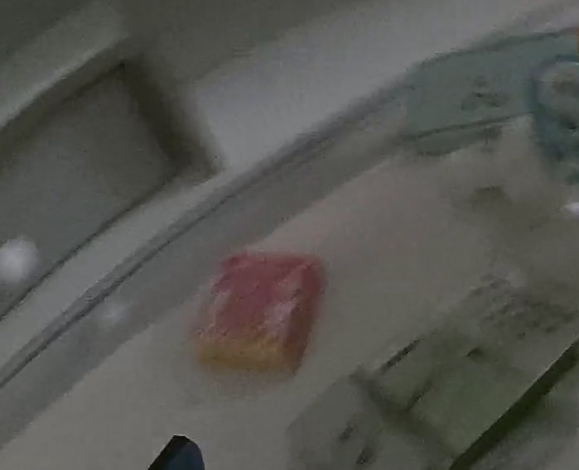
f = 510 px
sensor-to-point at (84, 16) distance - 299 millimeters
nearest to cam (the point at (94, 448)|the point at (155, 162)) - the point at (94, 448)
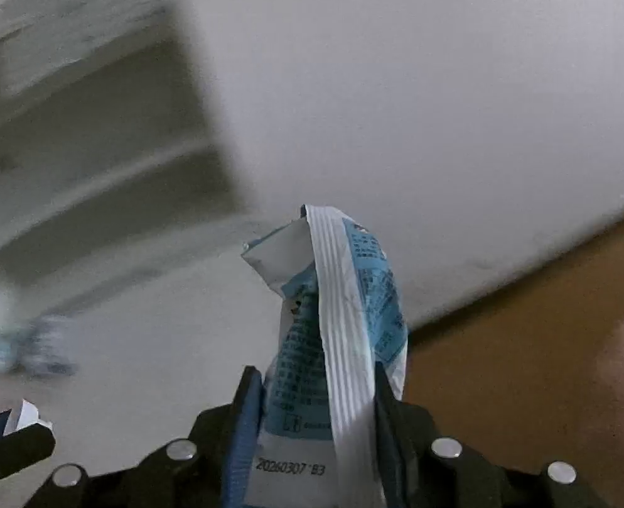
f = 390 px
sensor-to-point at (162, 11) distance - 426 millimeters
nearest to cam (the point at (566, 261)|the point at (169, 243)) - the point at (169, 243)
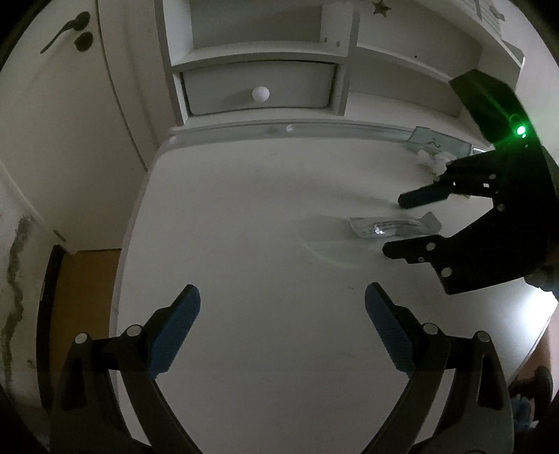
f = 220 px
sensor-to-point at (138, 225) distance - 189 millimeters
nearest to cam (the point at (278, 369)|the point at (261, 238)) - the point at (278, 369)
